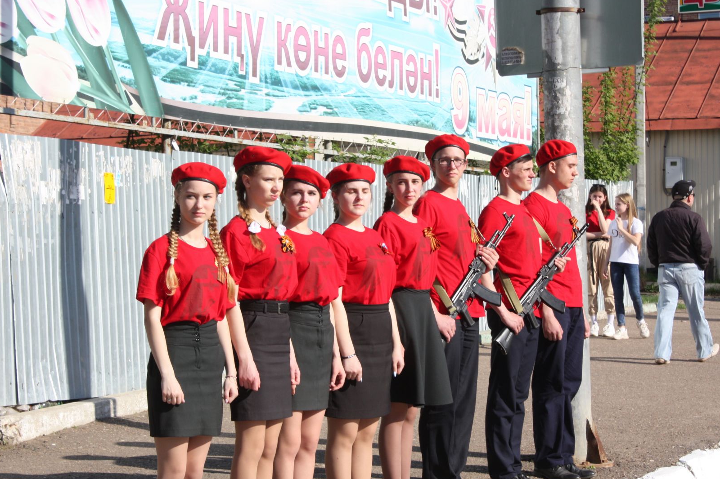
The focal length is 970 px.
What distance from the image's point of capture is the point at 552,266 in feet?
19.2

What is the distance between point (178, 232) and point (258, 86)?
7435 mm

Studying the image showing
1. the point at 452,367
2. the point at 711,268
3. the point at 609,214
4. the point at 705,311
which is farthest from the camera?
the point at 711,268

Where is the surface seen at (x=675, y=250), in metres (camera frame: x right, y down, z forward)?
(3.45, 0.12, 10.61)

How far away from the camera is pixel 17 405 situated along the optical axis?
7.11 m

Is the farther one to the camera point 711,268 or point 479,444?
point 711,268

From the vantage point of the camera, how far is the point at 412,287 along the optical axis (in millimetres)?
5111

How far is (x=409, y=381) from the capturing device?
16.5ft

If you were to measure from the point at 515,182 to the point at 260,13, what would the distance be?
6.48 m

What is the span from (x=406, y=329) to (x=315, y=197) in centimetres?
88

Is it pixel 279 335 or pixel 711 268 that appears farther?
pixel 711 268

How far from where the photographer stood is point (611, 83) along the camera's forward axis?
21.3 meters

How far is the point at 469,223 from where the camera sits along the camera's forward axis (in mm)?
5537

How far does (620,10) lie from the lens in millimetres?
6492

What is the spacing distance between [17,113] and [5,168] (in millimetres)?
1236

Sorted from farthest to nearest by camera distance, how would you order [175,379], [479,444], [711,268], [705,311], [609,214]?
[711,268], [705,311], [609,214], [479,444], [175,379]

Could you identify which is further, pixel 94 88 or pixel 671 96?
pixel 671 96

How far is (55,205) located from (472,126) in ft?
32.9

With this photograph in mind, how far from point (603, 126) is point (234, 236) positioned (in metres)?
18.9

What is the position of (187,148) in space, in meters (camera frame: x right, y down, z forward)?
(-2.07, -1.10, 11.60)

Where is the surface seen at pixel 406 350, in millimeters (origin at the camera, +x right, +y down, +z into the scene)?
(243, 580, 5070)

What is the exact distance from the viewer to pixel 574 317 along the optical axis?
6.11 meters

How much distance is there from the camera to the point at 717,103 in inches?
944
